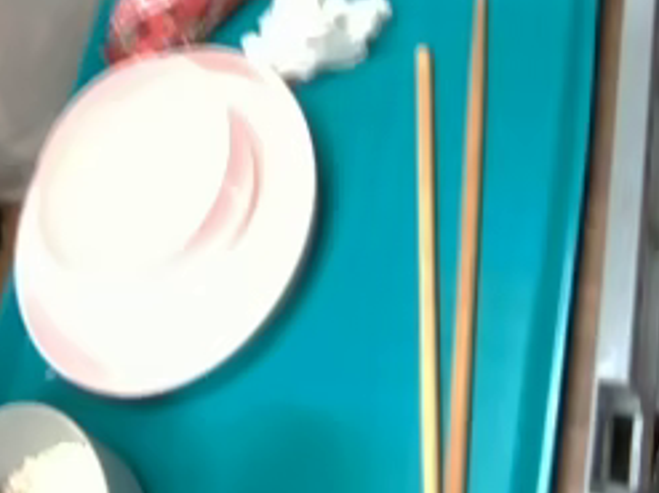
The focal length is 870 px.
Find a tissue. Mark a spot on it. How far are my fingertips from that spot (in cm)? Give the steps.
Where the fingertips would meet: pixel (238, 447), depth ≈ 9.5 cm
Tissue: pixel (321, 22), depth ≈ 43.2 cm
Ahead = object depth − fingertip depth = 43.2 − 9.5 = 33.7 cm
Right of the fingertips ≈ 4.1 cm
Down from the fingertips ≈ -8.8 cm
Distance = √(ahead² + right² + down²) = √(33.7² + 4.1² + (-8.8)²) = 35.1 cm
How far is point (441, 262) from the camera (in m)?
0.372
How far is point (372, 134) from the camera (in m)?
0.420
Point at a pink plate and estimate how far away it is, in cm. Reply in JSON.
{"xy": [132, 331], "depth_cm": 43.0}
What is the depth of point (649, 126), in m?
0.256
